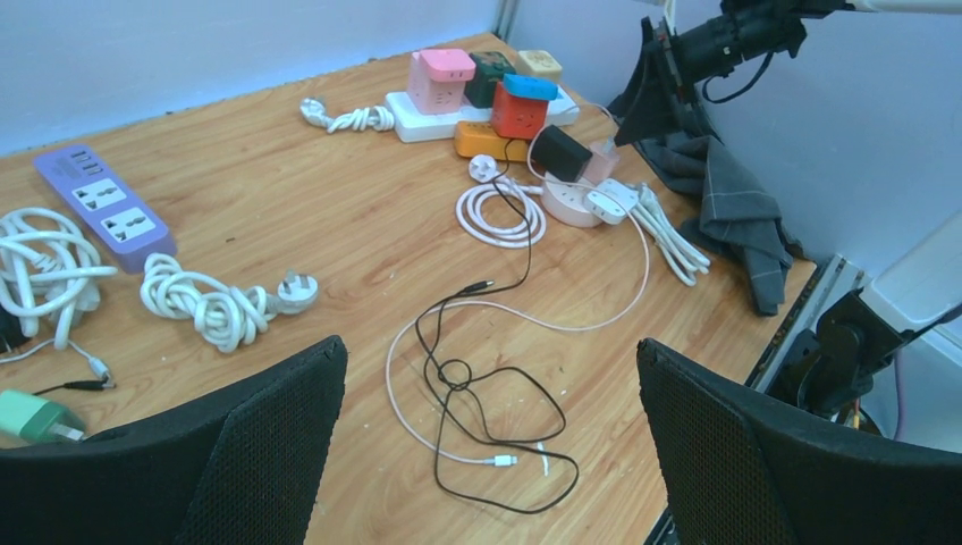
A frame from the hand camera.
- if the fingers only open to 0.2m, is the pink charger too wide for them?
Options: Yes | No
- No
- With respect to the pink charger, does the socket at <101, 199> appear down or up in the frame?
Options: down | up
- down
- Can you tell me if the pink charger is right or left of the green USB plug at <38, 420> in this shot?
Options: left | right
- right
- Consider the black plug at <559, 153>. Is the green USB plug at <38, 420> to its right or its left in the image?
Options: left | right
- left
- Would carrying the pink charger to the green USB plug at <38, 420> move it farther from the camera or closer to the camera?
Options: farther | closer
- closer
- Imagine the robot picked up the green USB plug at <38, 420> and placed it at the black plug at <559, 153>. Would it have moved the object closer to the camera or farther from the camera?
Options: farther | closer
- farther
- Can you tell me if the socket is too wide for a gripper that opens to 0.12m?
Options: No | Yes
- No
